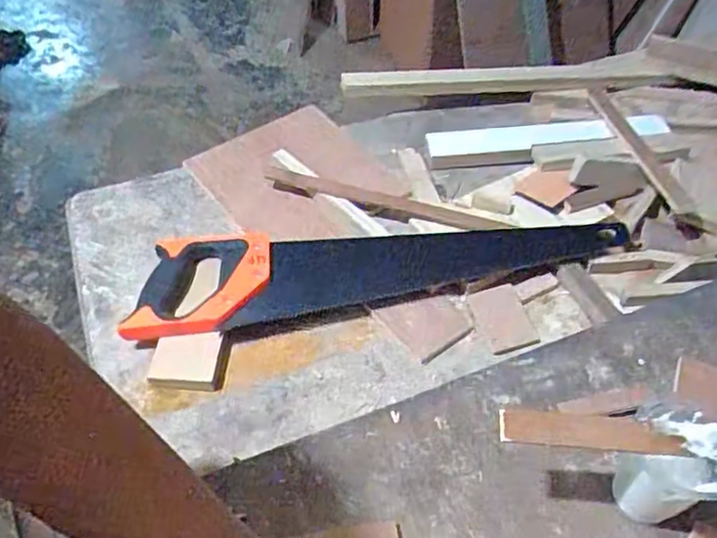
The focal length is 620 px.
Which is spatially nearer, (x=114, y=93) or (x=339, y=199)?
(x=339, y=199)

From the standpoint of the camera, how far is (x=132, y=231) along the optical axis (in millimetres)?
743

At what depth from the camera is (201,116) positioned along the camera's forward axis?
239.5 centimetres

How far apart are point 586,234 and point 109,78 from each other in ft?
7.791

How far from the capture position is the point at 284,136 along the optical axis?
0.835 metres

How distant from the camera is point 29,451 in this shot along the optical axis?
321 mm

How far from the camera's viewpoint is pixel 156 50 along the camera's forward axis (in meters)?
2.697

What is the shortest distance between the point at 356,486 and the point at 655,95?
693 millimetres

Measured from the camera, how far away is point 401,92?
0.839 metres

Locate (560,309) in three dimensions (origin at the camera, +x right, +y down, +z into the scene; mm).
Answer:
(212, 43, 651)

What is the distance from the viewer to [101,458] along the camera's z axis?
332 mm

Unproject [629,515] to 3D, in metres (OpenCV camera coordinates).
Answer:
(0.203, 0.185, 0.463)

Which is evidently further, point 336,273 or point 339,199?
point 339,199

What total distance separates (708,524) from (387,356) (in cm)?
29.8

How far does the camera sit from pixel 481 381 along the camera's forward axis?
0.538 m

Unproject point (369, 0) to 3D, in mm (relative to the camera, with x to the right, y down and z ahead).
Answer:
(44, -1106, 2551)

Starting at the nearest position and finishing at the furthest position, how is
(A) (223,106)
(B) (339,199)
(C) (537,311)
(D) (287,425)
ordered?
(D) (287,425)
(C) (537,311)
(B) (339,199)
(A) (223,106)

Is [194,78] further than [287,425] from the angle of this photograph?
Yes

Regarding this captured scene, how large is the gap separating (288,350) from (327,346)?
0.040m

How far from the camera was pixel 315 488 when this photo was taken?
0.479m

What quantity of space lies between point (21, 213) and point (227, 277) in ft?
6.266

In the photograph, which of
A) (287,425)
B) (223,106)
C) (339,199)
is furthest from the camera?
(223,106)

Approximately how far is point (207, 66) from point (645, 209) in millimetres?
2224
